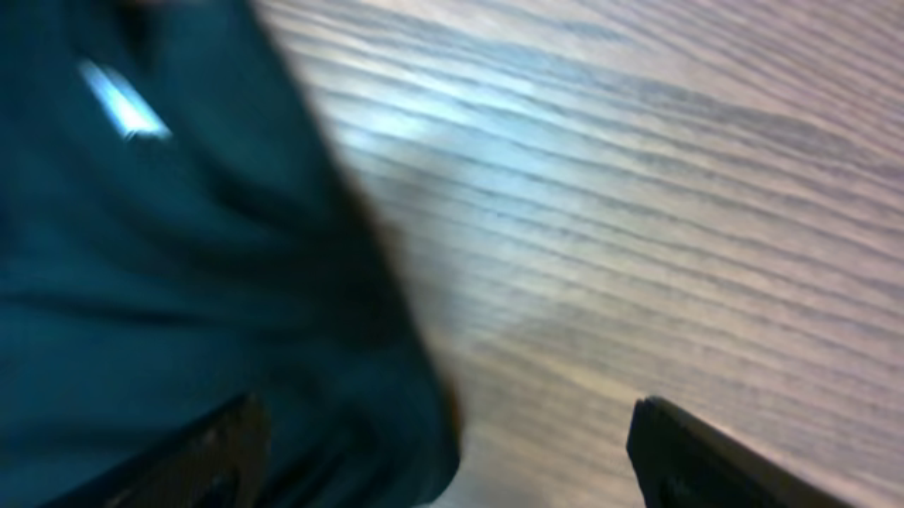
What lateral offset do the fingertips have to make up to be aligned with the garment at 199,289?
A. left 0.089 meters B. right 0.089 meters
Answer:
A
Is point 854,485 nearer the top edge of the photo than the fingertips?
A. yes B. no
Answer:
B
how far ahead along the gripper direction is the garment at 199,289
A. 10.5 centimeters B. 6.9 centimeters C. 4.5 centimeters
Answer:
B
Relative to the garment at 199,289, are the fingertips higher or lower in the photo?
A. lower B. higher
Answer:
A
